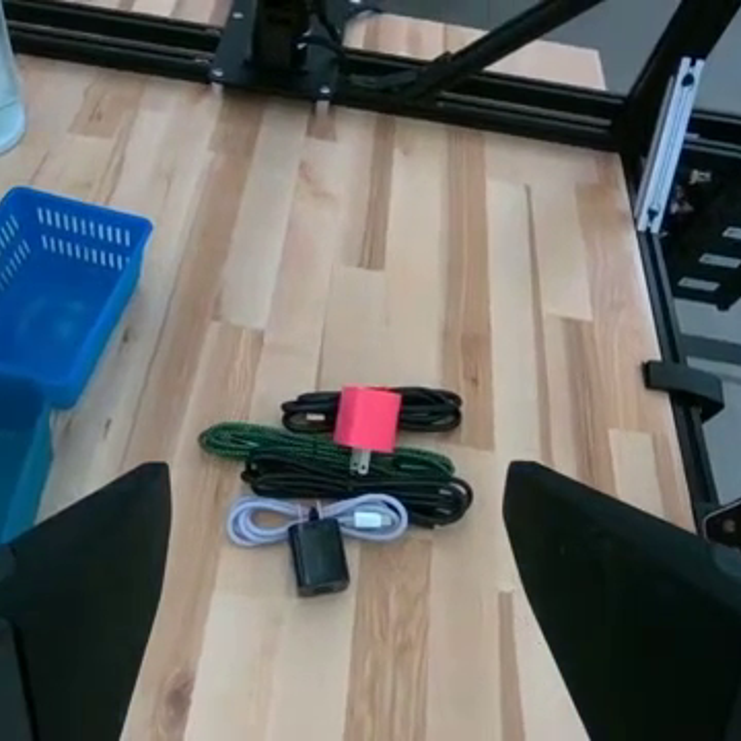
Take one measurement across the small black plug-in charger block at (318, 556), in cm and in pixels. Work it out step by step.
True size ≈ 4.6 cm
Opposite edges: (311, 513), (324, 593)
Size in pixels = √((324 − 311)² + (593 − 513)²) = 81 px
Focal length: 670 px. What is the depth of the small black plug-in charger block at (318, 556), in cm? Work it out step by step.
Depth = focal length × true size ÷ size in pixels = 670 × 4.6 ÷ 81 = 38.0 cm
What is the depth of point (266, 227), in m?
0.578
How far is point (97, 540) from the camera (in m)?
0.076
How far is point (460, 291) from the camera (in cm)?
55.8
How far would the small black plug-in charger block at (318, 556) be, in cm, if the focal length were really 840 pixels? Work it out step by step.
Depth = focal length × true size ÷ size in pixels = 840 × 4.6 ÷ 81 = 47.7 cm
